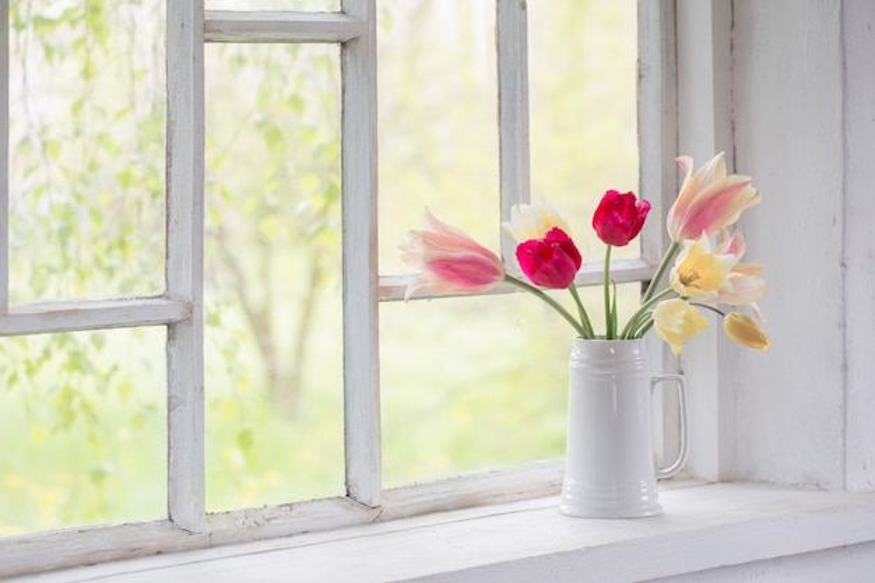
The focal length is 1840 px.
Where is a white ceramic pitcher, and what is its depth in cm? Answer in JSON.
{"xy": [614, 432], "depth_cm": 174.7}
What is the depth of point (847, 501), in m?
1.81
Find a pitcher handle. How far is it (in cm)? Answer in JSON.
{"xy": [682, 411], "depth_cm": 182.6}
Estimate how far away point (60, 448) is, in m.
2.10
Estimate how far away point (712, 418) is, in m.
1.92
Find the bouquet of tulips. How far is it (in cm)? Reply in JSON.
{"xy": [619, 227], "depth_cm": 171.5}
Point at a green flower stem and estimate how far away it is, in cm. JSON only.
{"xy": [608, 295], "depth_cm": 177.3}
